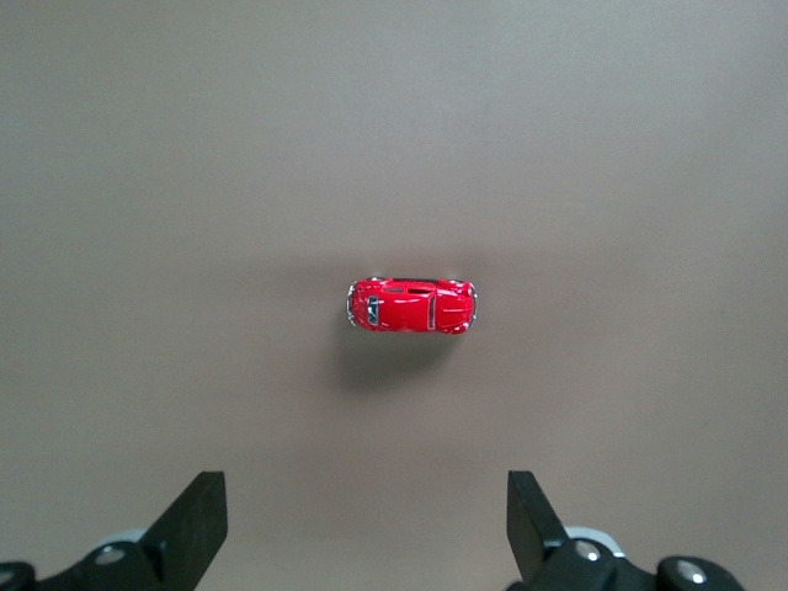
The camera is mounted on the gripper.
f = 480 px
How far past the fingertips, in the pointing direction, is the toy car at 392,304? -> 23.3 cm or so.
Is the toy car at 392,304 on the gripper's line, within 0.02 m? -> no
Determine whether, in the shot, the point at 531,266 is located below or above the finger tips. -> In the shot, the point at 531,266 is above the finger tips.
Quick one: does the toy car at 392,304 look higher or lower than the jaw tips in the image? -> In the image, the toy car at 392,304 appears higher than the jaw tips.
